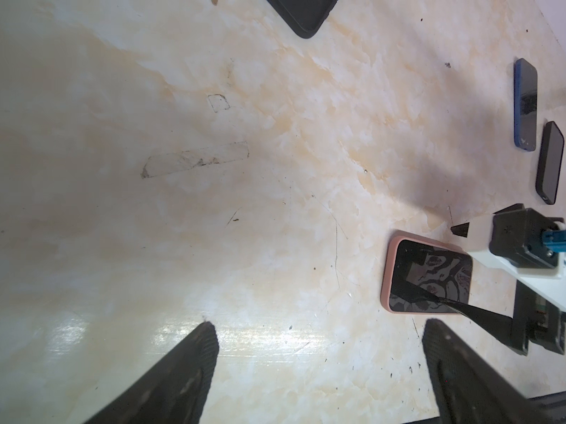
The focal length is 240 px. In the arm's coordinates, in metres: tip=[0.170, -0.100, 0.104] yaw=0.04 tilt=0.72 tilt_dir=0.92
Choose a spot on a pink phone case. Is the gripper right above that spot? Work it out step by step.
Pink phone case: at (400, 236)
Spot straight below the gripper: (252, 282)
Gap right in the picture ~ 0.156 m
Gap up in the picture ~ 0.028 m
Picture right, in the arm's axes = (cos(yaw), sin(yaw)) = (cos(0.04), sin(0.04)) = (0.999, 0.040)
Picture up, in the arm's axes = (-sin(yaw), cos(yaw)) = (-0.040, 0.999)
Move = gap right * picture right + gap up * picture up = 0.156 * (0.999, 0.040) + 0.028 * (-0.040, 0.999) = (0.155, 0.034) m
New position = tip + move = (0.170, -0.100) + (0.155, 0.034) = (0.325, -0.066) m
Length of the move = sqrt(0.155**2 + 0.034**2) = 0.159 m
Lined up (within 0.02 m)? 0.159 >= 0.02, so no
